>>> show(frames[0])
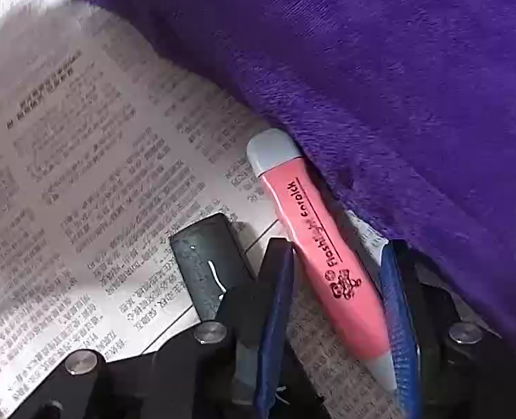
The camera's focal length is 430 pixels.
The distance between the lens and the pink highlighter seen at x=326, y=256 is 118 millimeters.
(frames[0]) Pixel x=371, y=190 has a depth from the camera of 104 millimeters.
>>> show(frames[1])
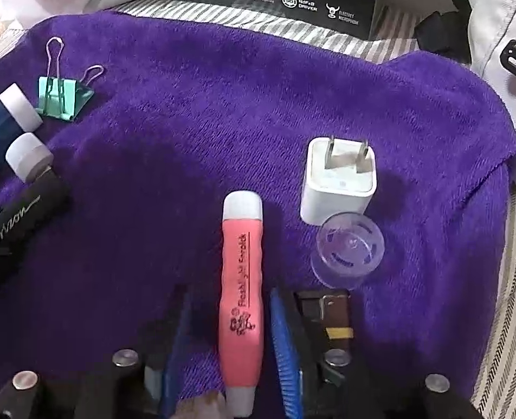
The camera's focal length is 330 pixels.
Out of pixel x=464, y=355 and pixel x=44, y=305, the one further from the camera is pixel x=44, y=305.
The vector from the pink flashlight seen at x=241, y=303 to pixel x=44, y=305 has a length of 96 millimeters.
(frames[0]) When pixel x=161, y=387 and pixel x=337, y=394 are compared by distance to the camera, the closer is pixel x=161, y=387.
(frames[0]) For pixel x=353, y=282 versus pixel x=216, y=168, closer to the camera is pixel x=353, y=282.
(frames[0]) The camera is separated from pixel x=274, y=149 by 134 millimeters.
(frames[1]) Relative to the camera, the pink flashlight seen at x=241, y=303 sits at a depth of 117 millimeters.
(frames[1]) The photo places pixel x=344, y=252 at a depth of 120 millimeters.
